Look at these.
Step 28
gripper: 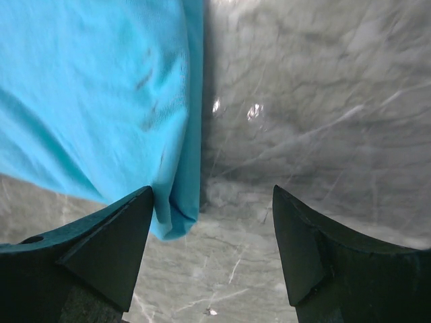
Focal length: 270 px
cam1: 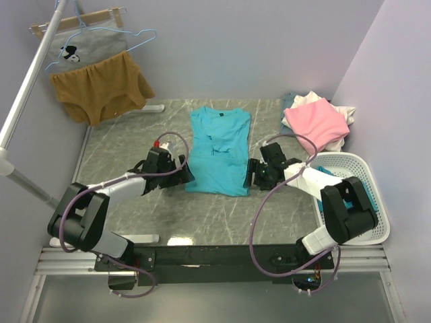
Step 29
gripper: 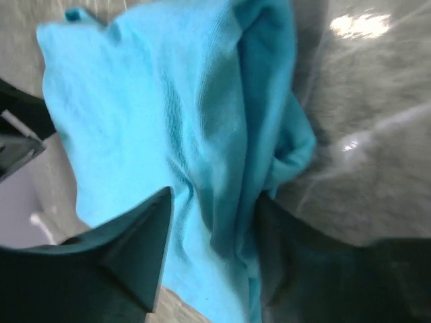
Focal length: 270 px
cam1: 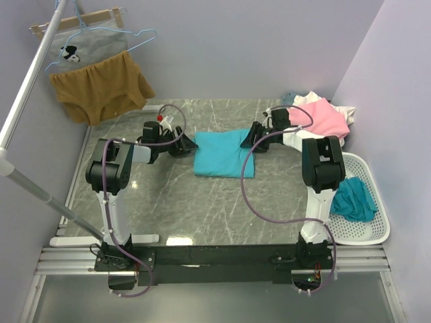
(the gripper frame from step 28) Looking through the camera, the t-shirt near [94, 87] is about 14 cm away.
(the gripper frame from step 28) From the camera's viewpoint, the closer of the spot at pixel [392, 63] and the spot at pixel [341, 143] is the spot at pixel [392, 63].
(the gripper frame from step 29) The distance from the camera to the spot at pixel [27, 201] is 74 cm.
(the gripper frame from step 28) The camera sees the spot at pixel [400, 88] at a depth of 11 cm.
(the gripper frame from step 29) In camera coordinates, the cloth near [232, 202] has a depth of 12 cm.
